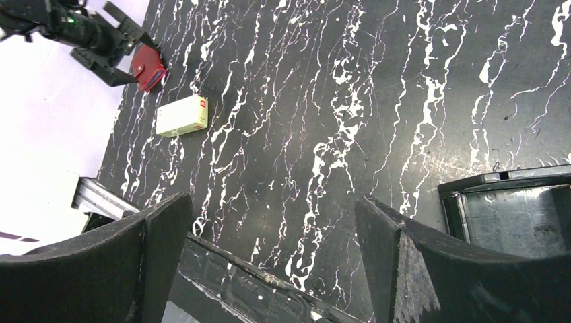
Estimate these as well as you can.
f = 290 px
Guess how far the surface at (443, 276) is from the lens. 67 millimeters
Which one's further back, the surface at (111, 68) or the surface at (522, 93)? the surface at (111, 68)
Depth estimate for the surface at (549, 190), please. 299 millimeters
